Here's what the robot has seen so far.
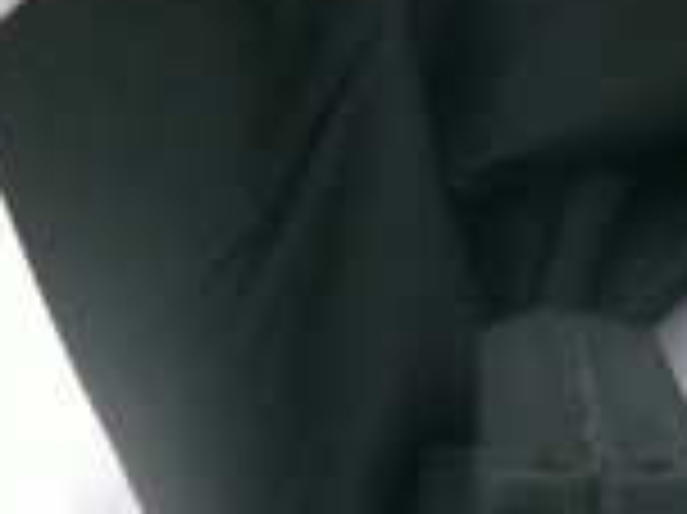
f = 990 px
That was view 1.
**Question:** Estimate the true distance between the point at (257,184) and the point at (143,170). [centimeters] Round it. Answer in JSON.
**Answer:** {"estimate_cm": 2}

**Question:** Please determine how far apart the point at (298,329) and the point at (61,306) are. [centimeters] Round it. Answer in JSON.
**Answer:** {"estimate_cm": 4}

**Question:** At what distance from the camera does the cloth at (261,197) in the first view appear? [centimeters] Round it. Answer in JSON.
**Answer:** {"estimate_cm": 15}

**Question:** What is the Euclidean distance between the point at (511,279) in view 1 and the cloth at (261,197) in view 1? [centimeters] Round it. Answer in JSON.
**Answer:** {"estimate_cm": 4}

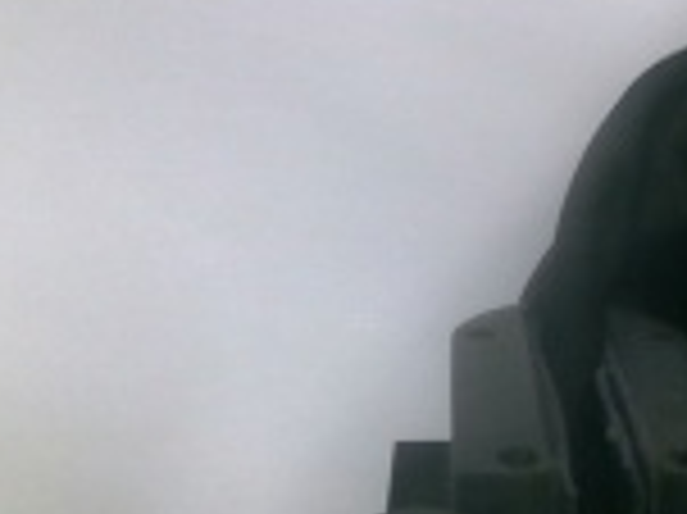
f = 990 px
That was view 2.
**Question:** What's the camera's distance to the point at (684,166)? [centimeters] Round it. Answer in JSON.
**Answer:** {"estimate_cm": 13}

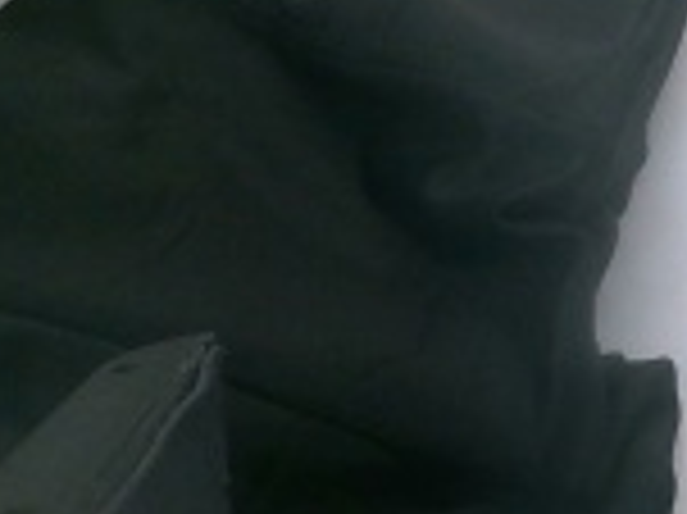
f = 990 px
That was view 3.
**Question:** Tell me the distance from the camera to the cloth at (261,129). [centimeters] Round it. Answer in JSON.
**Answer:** {"estimate_cm": 22}

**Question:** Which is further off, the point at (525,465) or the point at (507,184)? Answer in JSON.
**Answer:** {"estimate": "point at (507,184)"}

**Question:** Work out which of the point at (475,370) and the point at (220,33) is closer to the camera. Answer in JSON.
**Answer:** {"estimate": "point at (475,370)"}

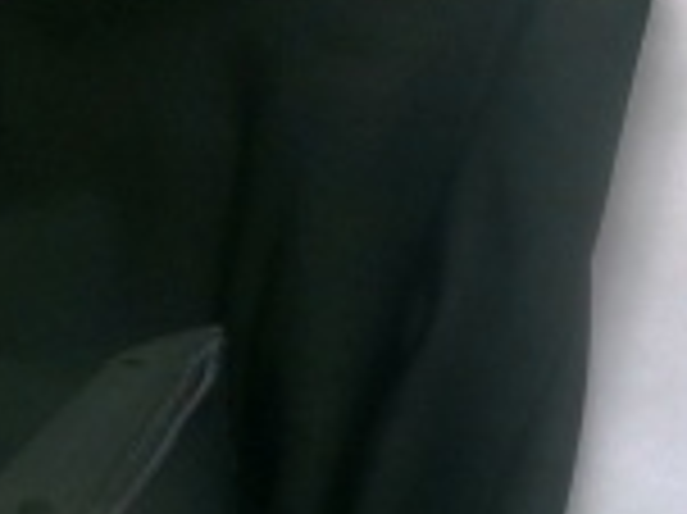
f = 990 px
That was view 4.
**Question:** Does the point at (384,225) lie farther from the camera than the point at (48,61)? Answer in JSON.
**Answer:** {"estimate": false}

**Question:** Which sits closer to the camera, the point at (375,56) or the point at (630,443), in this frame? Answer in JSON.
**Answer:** {"estimate": "point at (630,443)"}

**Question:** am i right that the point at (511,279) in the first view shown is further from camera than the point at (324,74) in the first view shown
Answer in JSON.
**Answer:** {"estimate": false}

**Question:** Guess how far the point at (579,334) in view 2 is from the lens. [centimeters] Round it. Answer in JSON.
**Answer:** {"estimate_cm": 11}

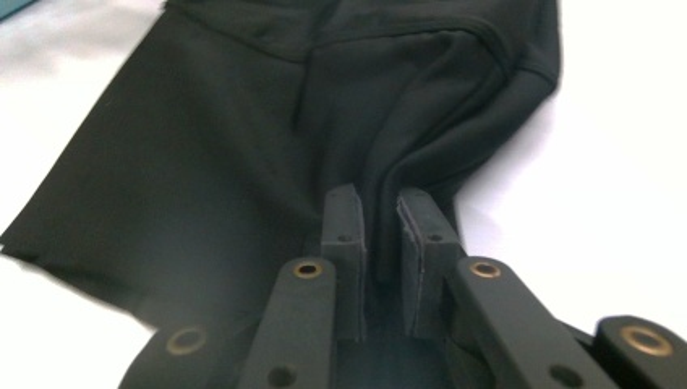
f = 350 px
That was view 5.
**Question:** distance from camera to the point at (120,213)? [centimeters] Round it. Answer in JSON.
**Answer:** {"estimate_cm": 15}

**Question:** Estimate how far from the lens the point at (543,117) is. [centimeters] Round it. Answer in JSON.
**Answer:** {"estimate_cm": 16}

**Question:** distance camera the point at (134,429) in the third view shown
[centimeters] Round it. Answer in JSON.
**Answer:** {"estimate_cm": 8}

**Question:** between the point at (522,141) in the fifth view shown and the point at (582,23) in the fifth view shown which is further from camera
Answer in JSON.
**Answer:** {"estimate": "point at (582,23) in the fifth view shown"}

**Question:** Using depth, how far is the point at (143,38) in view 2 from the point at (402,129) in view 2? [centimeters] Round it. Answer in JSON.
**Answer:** {"estimate_cm": 5}

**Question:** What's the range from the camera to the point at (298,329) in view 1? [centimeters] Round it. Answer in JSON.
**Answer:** {"estimate_cm": 14}

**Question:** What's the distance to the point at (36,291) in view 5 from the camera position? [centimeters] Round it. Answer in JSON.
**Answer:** {"estimate_cm": 14}

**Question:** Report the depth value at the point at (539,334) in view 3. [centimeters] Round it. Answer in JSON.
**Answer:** {"estimate_cm": 17}

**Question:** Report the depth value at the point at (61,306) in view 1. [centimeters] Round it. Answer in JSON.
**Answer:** {"estimate_cm": 15}

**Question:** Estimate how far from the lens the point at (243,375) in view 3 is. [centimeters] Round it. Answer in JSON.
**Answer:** {"estimate_cm": 17}

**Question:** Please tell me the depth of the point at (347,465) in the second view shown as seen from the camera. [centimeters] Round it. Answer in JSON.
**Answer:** {"estimate_cm": 13}

